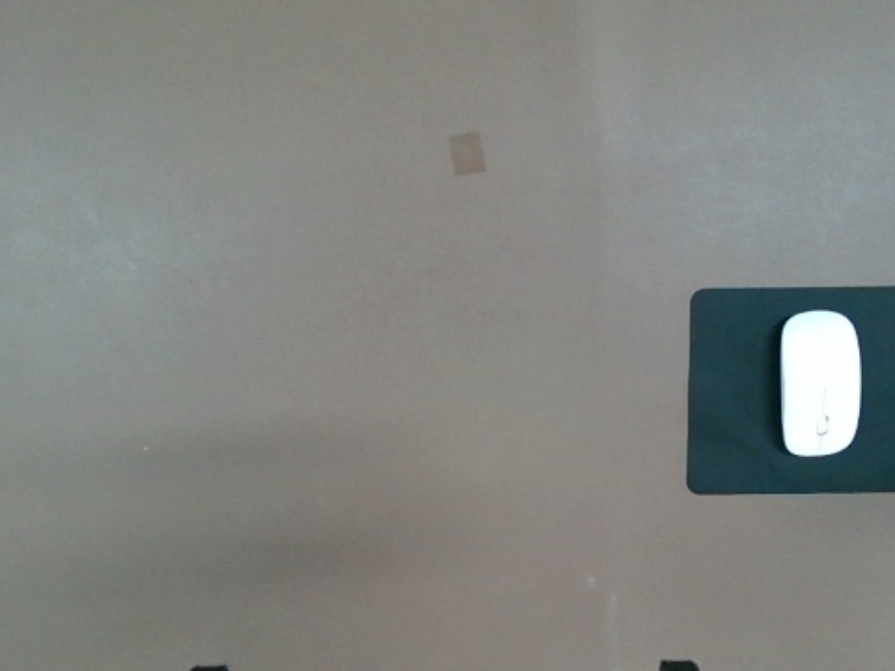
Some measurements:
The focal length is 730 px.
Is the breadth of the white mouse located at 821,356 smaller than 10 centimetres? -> yes
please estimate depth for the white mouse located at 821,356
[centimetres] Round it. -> 54
